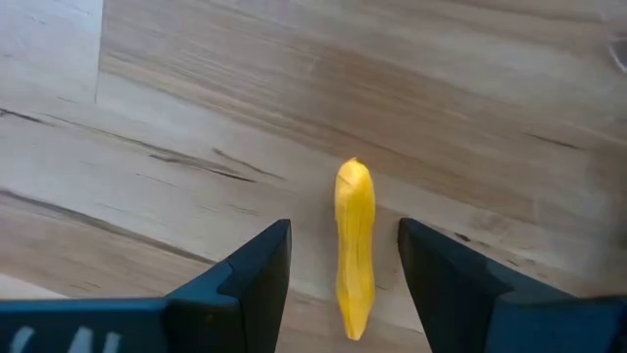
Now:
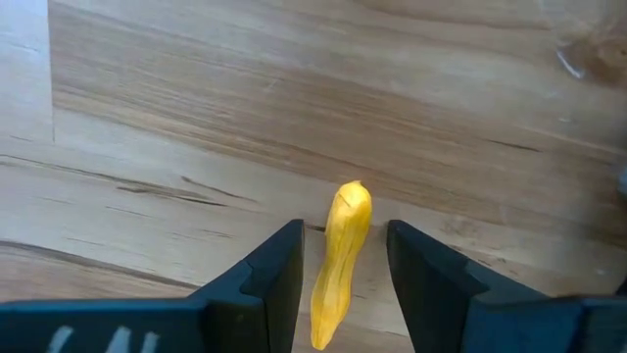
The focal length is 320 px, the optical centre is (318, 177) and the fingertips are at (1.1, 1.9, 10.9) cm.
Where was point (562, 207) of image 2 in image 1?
[598, 209]
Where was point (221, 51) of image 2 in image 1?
[270, 26]
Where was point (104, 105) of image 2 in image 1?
[147, 71]
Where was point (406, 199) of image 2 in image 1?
[437, 189]
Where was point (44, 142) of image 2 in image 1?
[86, 105]
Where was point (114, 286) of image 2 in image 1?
[134, 256]
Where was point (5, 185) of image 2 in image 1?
[43, 145]
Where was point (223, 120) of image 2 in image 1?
[263, 94]
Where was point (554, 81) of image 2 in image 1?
[602, 77]
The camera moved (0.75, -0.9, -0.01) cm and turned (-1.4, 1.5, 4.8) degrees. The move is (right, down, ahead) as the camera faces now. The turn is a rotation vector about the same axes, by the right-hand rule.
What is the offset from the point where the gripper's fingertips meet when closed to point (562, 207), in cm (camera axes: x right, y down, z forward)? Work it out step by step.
Match in image 1: (598, 209)
Lens distortion: small
With the camera's turn undone = (598, 209) rotated by (1.4, -1.5, -4.8) degrees = (585, 178)
Shift in y = 178 - 207 = -29 px
Pixels from centre = 178 - 177 = 1 px
Depth = (focal length * move down - pixels from centre * move ahead) / shift = (320 * (-0.9) - 1 * (-0.01)) / (-29) = (-288 - (-0.01)) / (-29) = -287.99 / (-29) = 9.9 cm
Right of the camera = (x - centre x) * depth / focal length = (562 - 318) * 9.9 / 320 = 7.5 cm
Down from the camera = (y - centre y) * depth / focal length = (207 - 177) * 9.9 / 320 = 0.9 cm
Offset = (right, down, depth) - fingertips = (7.5, 0.9, 9.9) - (1.1, 1.9, 10.9) = (6.4, -1.0, -1.0) cm
Between the fingers? no
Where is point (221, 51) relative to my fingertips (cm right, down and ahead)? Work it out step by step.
Match in image 1: (270, 26)
Lens distortion: small
With the camera's turn undone = (270, 26) rotated by (1.4, -1.5, -4.8) degrees = (248, 21)
Shift in y = 21 - 51 = -30 px
Pixels from centre = 21 - 177 = -156 px
Depth = (focal length * move down - pixels from centre * move ahead) / shift = (320 * (-0.9) - (-156) * (-0.01)) / (-30) = (-288 - 1.56) / (-30) = -289.56 / (-30) = 9.7 cm
Right of the camera = (x - centre x) * depth / focal length = (221 - 318) * 9.7 / 320 = -2.9 cm
Down from the camera = (y - centre y) * depth / focal length = (51 - 177) * 9.7 / 320 = -3.8 cm
Offset = (right, down, depth) - fingertips = (-2.9, -3.8, 9.7) - (1.1, 1.9, 10.9) = (-4.0, -5.7, -1.2) cm
Between the fingers? no
